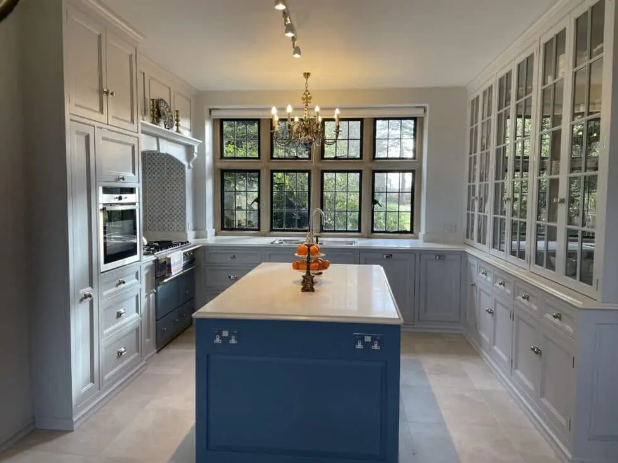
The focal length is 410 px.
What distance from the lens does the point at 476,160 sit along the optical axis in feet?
14.2

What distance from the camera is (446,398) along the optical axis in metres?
3.06

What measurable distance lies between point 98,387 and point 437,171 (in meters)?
3.97

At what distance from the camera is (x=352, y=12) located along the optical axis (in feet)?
9.13

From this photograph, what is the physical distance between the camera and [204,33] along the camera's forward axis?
3188mm

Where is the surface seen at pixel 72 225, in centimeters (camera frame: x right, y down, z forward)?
(-146, -4, 255)

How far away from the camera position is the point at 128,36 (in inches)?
123

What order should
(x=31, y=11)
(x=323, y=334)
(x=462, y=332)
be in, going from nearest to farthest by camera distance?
(x=323, y=334)
(x=31, y=11)
(x=462, y=332)

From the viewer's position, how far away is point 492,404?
2992 millimetres

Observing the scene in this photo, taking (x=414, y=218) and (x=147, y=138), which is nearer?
(x=147, y=138)

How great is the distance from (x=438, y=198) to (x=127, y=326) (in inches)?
139

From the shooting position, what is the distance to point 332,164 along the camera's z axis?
5262 millimetres

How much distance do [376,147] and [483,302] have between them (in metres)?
2.35

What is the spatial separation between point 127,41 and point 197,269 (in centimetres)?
251

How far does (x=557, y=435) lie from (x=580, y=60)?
2.20m

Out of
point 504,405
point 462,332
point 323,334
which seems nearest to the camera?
point 323,334

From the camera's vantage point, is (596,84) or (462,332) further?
(462,332)

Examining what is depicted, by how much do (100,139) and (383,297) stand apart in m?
2.16

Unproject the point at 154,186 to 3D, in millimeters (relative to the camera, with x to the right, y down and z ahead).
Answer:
(-1815, -535, 4863)

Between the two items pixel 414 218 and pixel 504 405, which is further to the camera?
pixel 414 218

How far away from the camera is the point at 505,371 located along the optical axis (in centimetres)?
328

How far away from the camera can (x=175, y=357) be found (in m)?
3.79

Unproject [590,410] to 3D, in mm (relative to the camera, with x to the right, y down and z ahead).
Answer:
(1536, 977, 2254)
